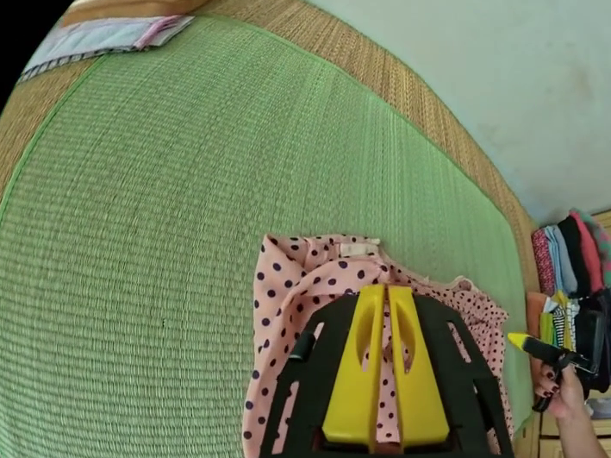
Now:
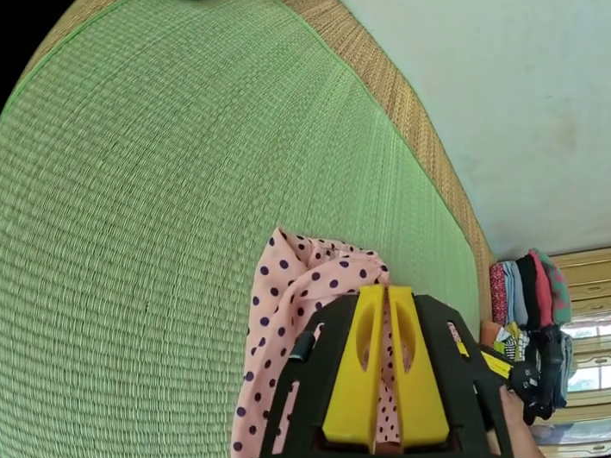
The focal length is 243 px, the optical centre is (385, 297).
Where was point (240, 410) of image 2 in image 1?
[249, 404]
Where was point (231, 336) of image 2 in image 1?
[240, 338]
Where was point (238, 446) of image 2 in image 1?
[248, 435]
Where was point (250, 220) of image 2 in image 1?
[245, 232]
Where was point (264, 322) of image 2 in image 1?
[266, 322]
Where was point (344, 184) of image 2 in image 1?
[340, 177]
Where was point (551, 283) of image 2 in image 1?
[598, 244]
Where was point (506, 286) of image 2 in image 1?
[550, 253]
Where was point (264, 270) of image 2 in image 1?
[260, 275]
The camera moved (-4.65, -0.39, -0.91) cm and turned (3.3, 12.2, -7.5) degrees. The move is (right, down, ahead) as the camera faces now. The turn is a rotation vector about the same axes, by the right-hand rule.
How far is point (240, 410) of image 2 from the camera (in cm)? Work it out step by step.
Same point in image 1: (249, 404)
Lens distortion: too large to triangulate
Estimated depth ≈ 13.6 cm
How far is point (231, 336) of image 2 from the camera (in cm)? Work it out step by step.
Same point in image 1: (240, 338)
Lens distortion: too large to triangulate
Estimated depth ≈ 15.8 cm
